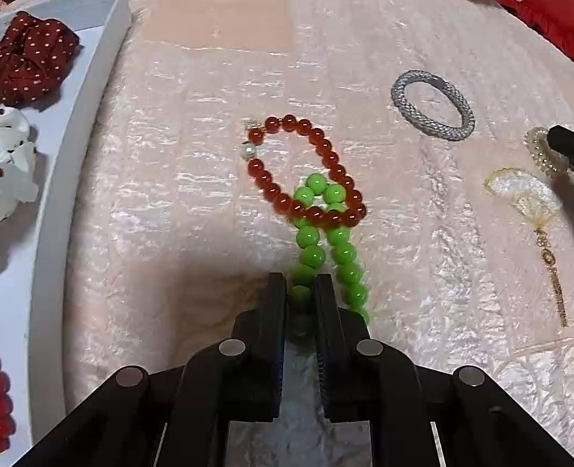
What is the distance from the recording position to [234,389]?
2.88 inches

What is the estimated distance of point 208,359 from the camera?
78mm

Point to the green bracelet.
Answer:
(328, 248)

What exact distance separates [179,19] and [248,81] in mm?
92

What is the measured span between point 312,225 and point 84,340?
0.109 metres

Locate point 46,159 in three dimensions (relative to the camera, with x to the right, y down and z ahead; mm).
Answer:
(-125, -35, 136)

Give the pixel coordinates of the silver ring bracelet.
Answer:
(434, 113)

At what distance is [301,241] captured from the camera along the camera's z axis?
0.456 ft

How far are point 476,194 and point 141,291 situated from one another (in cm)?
17.5

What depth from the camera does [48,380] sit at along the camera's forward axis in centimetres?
8.7

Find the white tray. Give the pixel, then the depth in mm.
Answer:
(96, 69), 141 mm

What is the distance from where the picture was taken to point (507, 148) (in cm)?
18.5

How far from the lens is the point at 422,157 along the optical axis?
0.169 m

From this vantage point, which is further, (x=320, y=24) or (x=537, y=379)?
(x=320, y=24)

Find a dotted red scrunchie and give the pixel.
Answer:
(24, 61)

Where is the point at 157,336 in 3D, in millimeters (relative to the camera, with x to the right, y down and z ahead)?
(-49, 40, 117)

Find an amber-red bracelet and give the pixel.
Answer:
(301, 172)

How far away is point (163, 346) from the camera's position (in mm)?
116

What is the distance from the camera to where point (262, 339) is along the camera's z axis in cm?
8.8

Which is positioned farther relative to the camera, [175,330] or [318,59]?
[318,59]

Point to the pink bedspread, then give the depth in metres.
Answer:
(204, 156), 0.152 metres

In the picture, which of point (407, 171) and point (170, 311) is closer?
point (170, 311)

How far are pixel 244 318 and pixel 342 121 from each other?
0.395 feet
